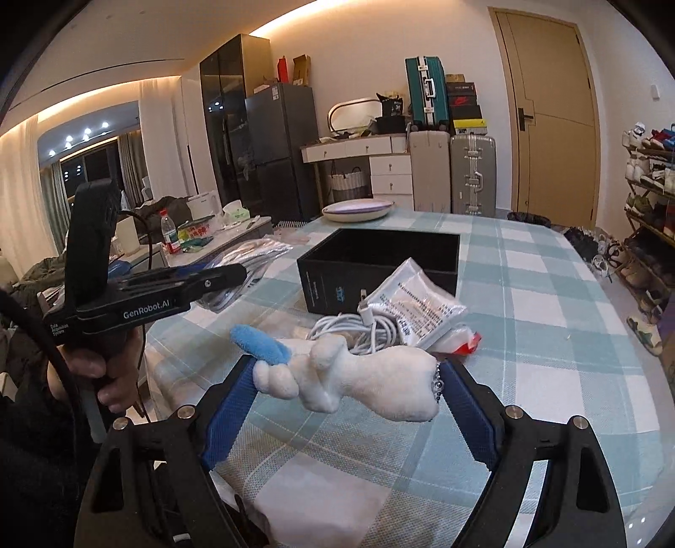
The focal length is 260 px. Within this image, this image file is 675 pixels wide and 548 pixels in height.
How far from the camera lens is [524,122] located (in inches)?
58.20

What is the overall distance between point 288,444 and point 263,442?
0.070 feet

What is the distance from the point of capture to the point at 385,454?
0.523 ft

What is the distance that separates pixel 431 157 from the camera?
1.667 metres

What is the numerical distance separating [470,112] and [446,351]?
2027 millimetres

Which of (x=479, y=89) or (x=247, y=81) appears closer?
(x=479, y=89)

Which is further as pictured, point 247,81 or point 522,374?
point 247,81

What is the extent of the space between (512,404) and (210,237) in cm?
128.0

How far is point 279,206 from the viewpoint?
2472mm

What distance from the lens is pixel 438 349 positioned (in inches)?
8.36

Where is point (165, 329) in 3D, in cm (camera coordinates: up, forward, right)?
(-5.7, 32.3, -28.5)

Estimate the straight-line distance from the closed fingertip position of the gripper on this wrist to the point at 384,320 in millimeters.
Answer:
94

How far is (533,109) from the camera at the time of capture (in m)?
1.360

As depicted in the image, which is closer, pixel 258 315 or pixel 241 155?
pixel 258 315

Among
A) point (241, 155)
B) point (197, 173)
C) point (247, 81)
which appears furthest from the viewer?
point (197, 173)

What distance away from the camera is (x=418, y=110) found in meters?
1.541

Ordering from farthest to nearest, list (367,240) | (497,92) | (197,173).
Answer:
1. (197,173)
2. (497,92)
3. (367,240)

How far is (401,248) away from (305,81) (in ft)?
8.966

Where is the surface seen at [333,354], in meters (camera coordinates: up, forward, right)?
(-0.025, 0.102, -0.007)

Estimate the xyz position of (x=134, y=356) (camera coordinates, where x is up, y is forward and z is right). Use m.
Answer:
(-0.052, 0.150, -0.173)

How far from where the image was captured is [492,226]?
1.826 ft

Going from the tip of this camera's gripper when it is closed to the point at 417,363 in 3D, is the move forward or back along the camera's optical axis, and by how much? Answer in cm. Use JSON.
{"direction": "back", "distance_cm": 2.4}

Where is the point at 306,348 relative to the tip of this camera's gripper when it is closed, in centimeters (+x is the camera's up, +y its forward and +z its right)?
(1.1, -1.6, -2.1)

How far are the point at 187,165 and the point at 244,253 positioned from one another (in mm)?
3719

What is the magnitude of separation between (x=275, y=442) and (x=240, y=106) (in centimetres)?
307.4

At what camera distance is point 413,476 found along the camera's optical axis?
14.0 centimetres

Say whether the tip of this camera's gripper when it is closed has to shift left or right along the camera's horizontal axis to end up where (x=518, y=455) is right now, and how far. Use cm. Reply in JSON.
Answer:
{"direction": "right", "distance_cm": 4.5}
